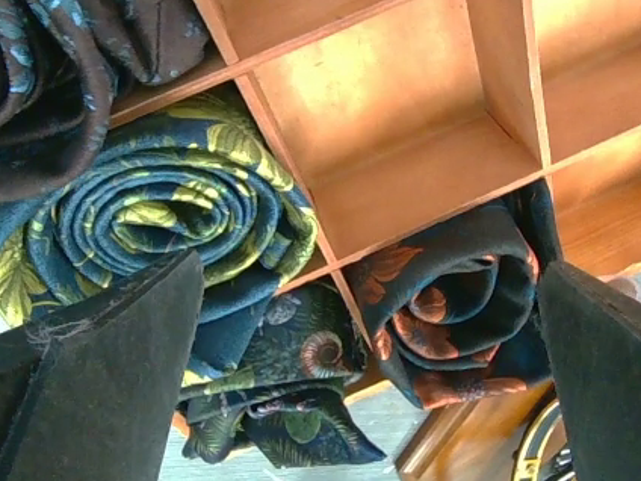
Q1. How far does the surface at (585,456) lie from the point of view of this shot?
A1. 4.6 in.

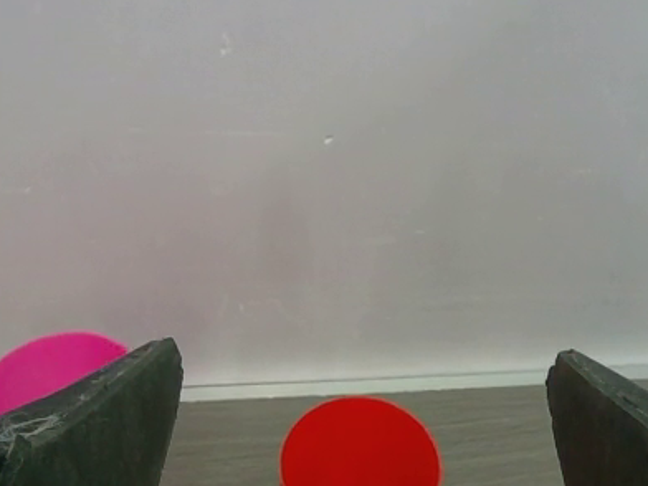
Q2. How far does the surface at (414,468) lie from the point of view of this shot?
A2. 13.4 in.

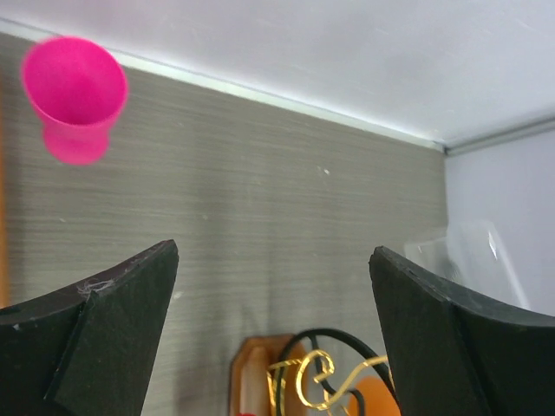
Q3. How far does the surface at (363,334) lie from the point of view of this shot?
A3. 26.0 in.

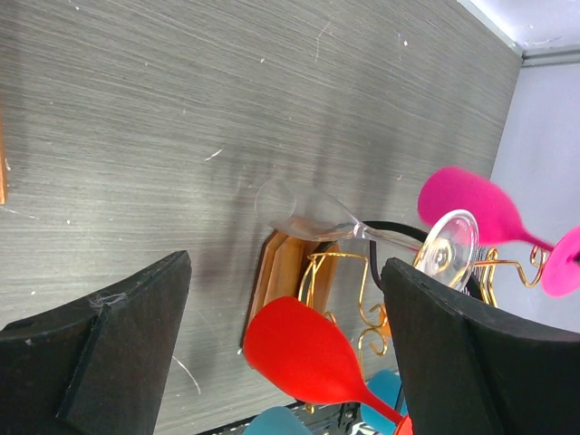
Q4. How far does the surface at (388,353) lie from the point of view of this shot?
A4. 28.2 in.

